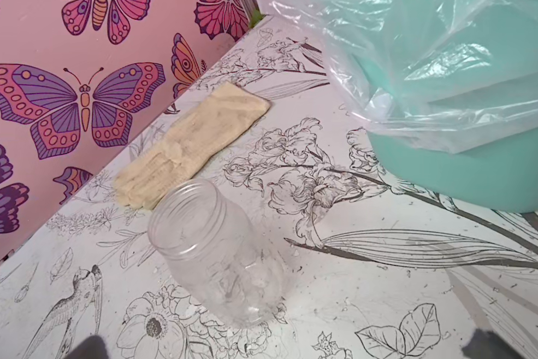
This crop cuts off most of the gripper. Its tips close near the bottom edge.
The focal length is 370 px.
- What direction, left or right, puts the gripper in line with the teal bin located at (513, 174)?
- Right
- how far do the fingers have to go forward to get to the teal bin located at (513, 174)
Give it in centimeters.
- Approx. 17.7 cm
- How far does the arm still need to advance before the fingertips are even with the jar? Give it in centimeters.
- Approx. 15.1 cm
